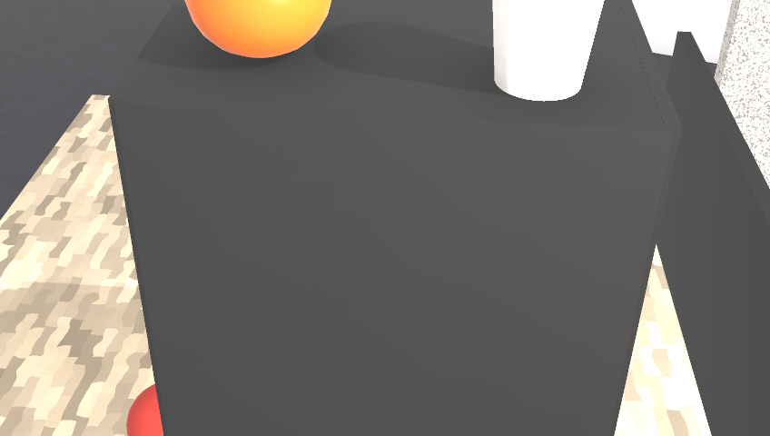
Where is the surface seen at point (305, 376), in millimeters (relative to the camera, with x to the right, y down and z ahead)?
(-48, 95, 565)

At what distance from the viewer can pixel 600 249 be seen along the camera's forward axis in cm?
49.8

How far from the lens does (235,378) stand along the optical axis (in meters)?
0.571

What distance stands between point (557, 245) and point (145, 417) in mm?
492

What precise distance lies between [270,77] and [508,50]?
0.412 ft

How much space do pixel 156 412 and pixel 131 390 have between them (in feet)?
0.443

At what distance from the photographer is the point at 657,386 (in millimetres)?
985

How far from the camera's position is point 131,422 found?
2.807 ft

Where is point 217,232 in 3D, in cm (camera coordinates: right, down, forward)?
(-9.1, 0.8, 51.0)

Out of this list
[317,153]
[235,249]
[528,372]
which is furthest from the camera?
[528,372]

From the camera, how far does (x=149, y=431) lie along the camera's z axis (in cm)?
84.1

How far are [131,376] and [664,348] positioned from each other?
57.6cm

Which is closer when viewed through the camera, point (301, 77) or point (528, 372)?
point (301, 77)

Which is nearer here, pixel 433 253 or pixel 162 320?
pixel 433 253

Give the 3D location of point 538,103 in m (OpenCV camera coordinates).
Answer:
(0.078, -0.058, 0.478)

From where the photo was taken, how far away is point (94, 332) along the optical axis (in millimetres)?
1041

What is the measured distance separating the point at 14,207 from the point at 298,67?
0.863m

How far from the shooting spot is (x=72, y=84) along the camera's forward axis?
361.7cm

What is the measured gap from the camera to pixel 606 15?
0.576 m

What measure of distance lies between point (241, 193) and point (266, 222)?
0.073 ft

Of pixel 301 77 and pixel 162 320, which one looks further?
pixel 162 320

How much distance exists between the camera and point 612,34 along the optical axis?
0.552 m

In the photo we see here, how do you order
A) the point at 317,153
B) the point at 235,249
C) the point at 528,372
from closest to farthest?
the point at 317,153
the point at 235,249
the point at 528,372
